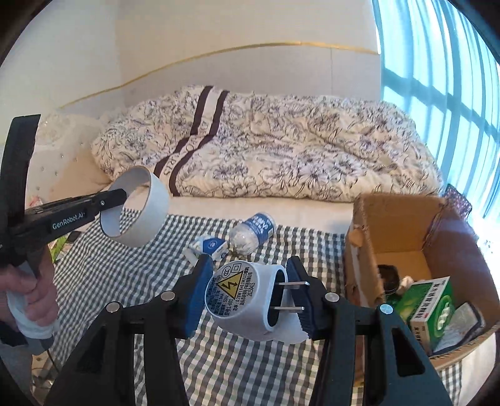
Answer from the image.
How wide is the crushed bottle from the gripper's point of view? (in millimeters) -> The crushed bottle is approximately 59 mm in width.
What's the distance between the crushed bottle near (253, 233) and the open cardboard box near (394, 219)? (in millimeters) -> Taking depth into account, the crushed bottle and the open cardboard box are 270 mm apart.
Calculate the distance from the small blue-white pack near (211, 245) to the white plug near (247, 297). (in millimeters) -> A straight line from the small blue-white pack to the white plug would be 312 mm long.
